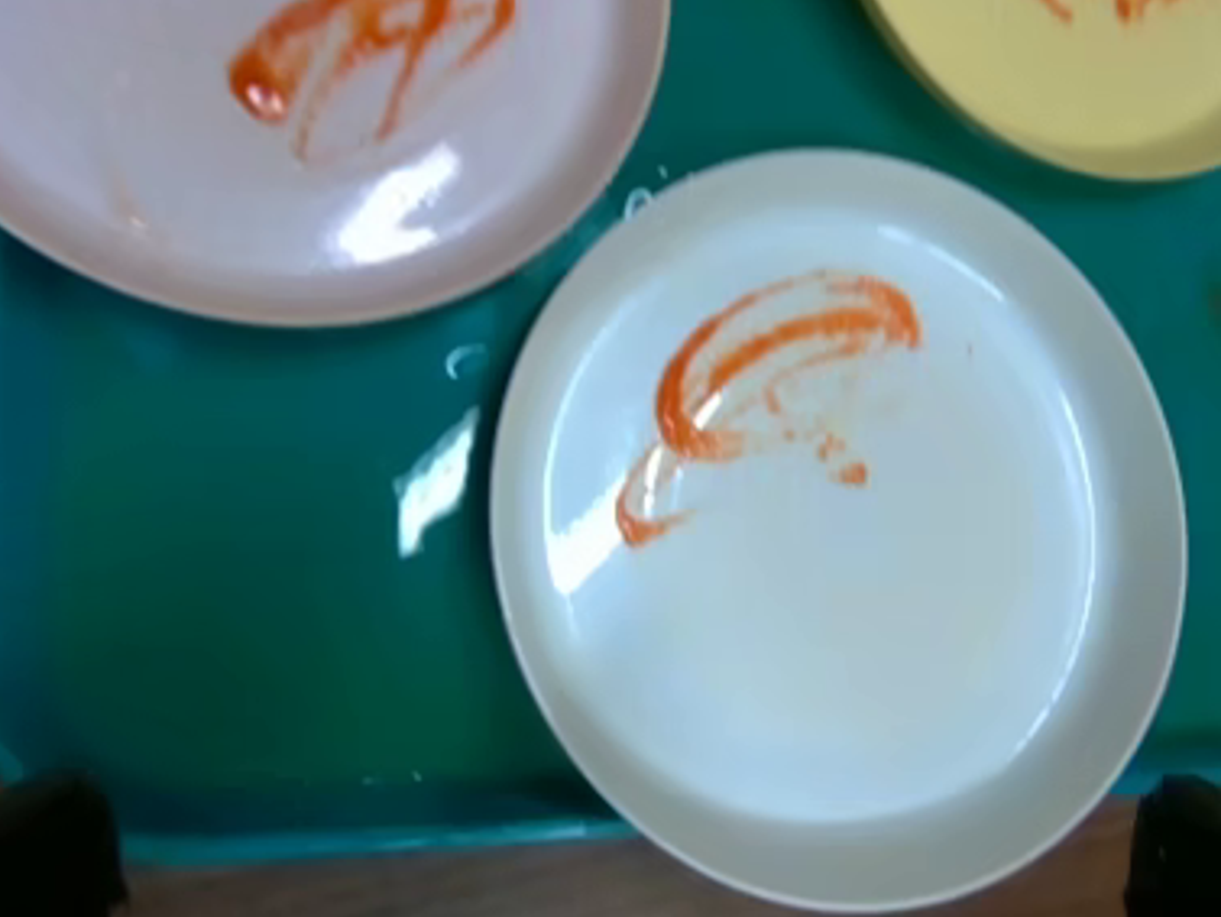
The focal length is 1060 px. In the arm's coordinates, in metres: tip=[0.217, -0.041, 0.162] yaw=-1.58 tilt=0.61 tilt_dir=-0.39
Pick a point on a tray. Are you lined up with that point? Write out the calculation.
Tray: pixel (241, 652)
Going straight down, the gripper lands at: (443, 651)
Error right in the image ≈ -0.047 m
Error up in the image ≈ 0.001 m
Image right, in the arm's axes = (cos(yaw), sin(yaw)) = (cos(-1.58), sin(-1.58)) = (-0.009, -1.000)
Image up, in the arm's axes = (-sin(yaw), cos(yaw)) = (1.000, -0.009)
Move = error right * image right + error up * image up = -0.047 * (-0.009, -1.000) + 0.001 * (1.000, -0.009) = (0.001, 0.047) m
Target = tip + move = (0.217, -0.041) + (0.001, 0.047) = (0.218, 0.006) m
Distance to move = sqrt(0.001^2 + 0.047^2) = 0.047 m
Lined up (within 0.02 m)? 0.047 >= 0.02, so no
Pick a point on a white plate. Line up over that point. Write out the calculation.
White plate: pixel (846, 669)
Going straight down, the gripper lands at: (443, 651)
Error right in the image ≈ 0.106 m
Error up in the image ≈ -0.005 m
Image right, in the arm's axes = (cos(yaw), sin(yaw)) = (cos(-1.58), sin(-1.58)) = (-0.009, -1.000)
Image up, in the arm's axes = (-sin(yaw), cos(yaw)) = (1.000, -0.009)
Move = error right * image right + error up * image up = 0.106 * (-0.009, -1.000) + (-0.005) * (1.000, -0.009) = (-0.006, -0.106) m
Target = tip + move = (0.217, -0.041) + (-0.006, -0.106) = (0.211, -0.147) m
Distance to move = sqrt((-0.006)^2 + (-0.106)^2) = 0.106 m
Lined up before the move (within 0.02 m)? 0.106 >= 0.02, so no
